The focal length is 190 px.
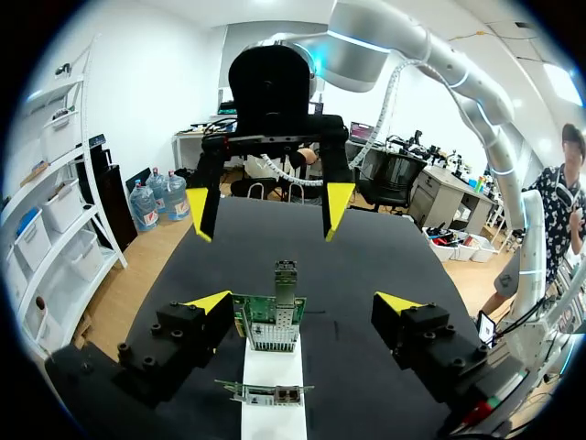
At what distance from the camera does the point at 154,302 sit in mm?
251

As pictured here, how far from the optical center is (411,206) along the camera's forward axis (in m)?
1.925

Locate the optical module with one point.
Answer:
(285, 280)

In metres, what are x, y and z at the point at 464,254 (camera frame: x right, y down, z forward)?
(1.793, 0.334, 1.547)

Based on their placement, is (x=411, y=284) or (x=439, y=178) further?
(x=439, y=178)

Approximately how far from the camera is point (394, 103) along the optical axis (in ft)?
7.365

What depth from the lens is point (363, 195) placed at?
170.6 centimetres

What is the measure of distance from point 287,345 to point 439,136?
11.537 feet

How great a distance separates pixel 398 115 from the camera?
2.363m

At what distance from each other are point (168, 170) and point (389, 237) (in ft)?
9.068

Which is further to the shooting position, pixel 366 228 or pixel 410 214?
pixel 410 214

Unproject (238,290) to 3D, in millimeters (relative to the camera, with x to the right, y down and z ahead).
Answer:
(-114, 118, 319)

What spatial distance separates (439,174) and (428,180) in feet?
0.803

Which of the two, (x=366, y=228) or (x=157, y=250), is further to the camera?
(x=157, y=250)

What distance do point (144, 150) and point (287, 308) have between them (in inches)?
97.84

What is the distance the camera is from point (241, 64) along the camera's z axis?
0.107 meters

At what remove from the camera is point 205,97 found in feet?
7.796

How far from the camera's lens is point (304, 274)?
0.373m
